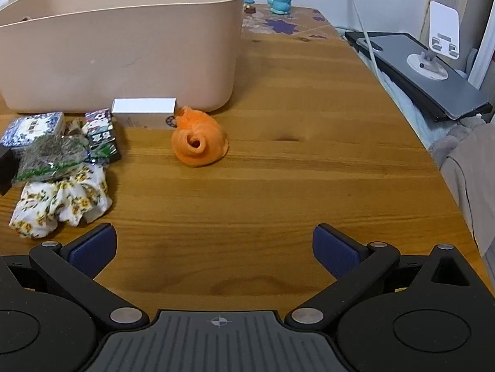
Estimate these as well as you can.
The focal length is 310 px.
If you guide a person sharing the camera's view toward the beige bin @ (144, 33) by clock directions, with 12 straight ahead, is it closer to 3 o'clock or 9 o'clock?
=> 9 o'clock
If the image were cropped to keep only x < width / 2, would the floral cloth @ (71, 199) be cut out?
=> no
